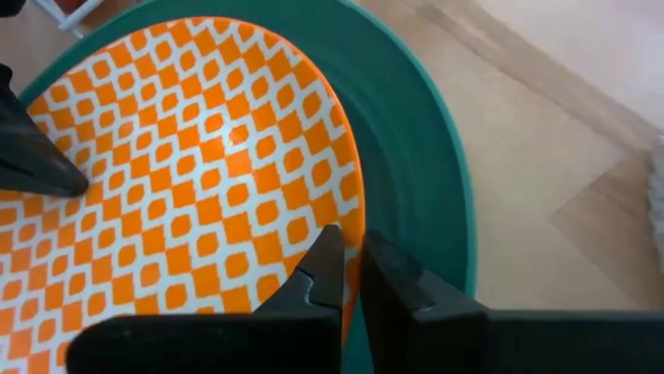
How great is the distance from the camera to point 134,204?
6.33 inches

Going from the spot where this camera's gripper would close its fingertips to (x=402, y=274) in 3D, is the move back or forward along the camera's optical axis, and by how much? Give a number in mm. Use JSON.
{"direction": "back", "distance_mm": 37}

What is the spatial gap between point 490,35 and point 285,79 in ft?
0.336

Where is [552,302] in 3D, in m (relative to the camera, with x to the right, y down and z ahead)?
(0.080, 0.043, 0.120)

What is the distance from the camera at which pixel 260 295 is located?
0.131 meters

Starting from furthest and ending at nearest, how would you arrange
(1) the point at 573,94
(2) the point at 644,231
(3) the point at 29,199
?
(3) the point at 29,199 > (1) the point at 573,94 > (2) the point at 644,231

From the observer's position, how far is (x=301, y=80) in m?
0.132

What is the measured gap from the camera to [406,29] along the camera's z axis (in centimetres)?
17.6

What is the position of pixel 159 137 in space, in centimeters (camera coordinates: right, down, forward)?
(-8.5, -2.3, 16.7)

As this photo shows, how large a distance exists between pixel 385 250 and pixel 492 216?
72 millimetres

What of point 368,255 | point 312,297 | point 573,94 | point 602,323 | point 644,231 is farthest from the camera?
point 573,94

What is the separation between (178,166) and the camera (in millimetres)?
161

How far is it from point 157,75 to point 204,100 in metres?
0.030

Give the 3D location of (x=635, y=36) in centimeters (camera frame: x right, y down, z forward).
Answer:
(13.1, -6.3, 14.3)

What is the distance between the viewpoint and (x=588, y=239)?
0.404 feet

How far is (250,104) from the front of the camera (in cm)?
15.2

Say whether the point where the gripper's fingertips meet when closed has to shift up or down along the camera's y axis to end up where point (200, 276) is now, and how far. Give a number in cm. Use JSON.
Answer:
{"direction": "down", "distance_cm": 2.1}

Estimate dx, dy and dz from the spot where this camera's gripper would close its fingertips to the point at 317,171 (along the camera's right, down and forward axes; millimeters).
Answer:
(-15, -23, 18)

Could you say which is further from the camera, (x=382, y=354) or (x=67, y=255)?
(x=67, y=255)

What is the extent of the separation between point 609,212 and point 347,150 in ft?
0.332

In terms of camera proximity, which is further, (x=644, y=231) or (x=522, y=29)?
(x=522, y=29)

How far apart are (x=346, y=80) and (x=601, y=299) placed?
0.423 ft

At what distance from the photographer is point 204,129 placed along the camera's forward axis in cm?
16.2

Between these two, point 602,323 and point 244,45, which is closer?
point 602,323

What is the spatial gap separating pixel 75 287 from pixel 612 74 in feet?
0.831

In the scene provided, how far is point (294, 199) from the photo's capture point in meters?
0.135

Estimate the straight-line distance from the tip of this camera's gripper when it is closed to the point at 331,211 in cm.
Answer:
1.7
